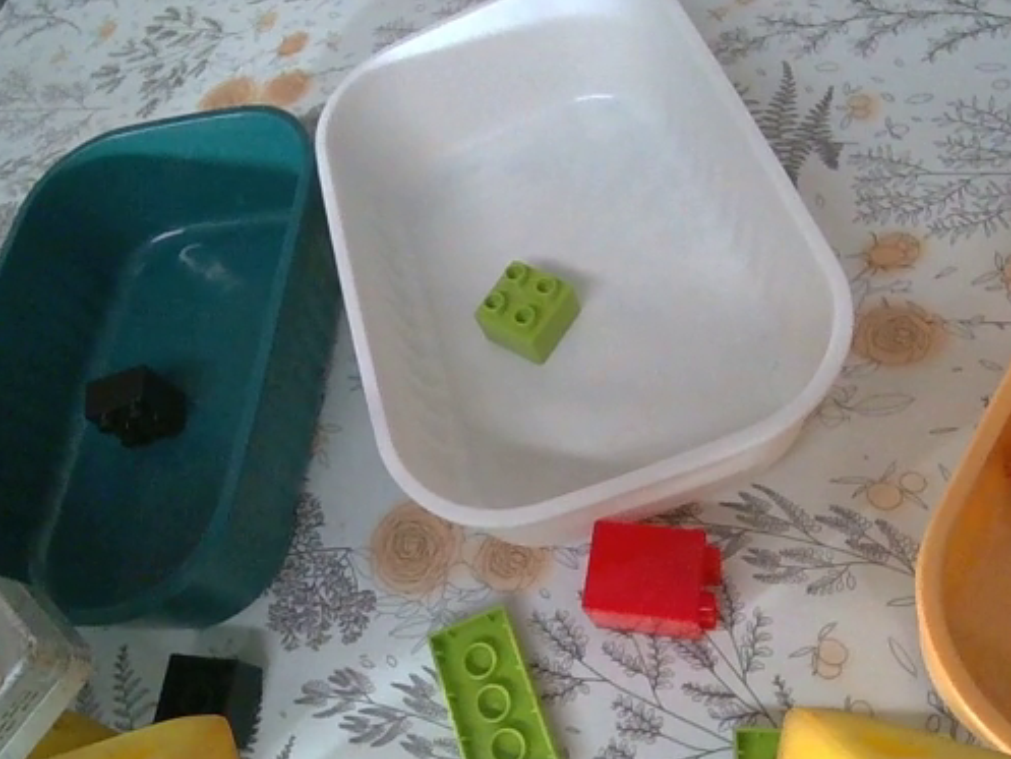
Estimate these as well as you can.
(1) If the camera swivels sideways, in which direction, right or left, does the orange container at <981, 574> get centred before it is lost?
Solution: right
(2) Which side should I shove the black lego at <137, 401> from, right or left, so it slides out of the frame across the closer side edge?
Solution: right
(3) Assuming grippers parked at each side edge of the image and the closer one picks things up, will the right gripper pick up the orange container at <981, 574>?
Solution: yes
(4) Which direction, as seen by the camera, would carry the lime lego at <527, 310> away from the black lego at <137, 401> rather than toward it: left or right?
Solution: right
